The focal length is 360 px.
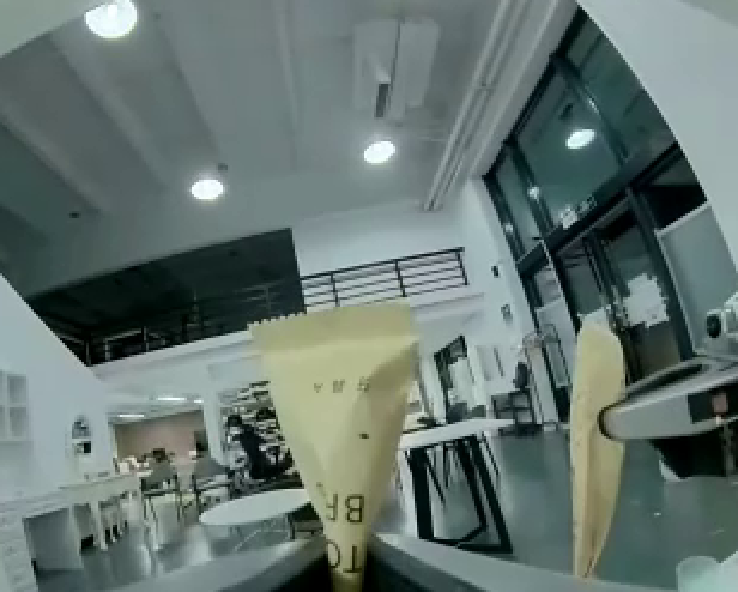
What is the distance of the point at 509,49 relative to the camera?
4.235 meters

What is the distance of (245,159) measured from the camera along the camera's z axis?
6.708m

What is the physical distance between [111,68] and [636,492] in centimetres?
769.6

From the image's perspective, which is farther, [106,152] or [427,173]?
[427,173]

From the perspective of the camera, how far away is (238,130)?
6.086m

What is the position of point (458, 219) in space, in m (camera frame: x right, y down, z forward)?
(1.821, -1.577, 7.381)

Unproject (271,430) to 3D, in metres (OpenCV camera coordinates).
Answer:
(-1.759, 2.422, 6.091)

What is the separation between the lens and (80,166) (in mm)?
5483

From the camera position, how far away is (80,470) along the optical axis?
3.089m

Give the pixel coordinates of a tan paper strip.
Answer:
[339,411]

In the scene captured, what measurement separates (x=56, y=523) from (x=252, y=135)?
21.249 ft

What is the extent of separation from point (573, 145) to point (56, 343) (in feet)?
22.719

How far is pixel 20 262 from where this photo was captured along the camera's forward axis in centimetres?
626.3

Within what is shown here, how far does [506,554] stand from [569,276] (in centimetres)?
419.1

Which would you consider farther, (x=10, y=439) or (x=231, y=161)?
(x=231, y=161)

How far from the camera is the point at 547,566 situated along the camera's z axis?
4.644 feet

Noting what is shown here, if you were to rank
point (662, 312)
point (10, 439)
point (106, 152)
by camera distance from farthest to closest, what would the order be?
1. point (106, 152)
2. point (662, 312)
3. point (10, 439)

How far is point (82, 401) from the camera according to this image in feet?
11.976
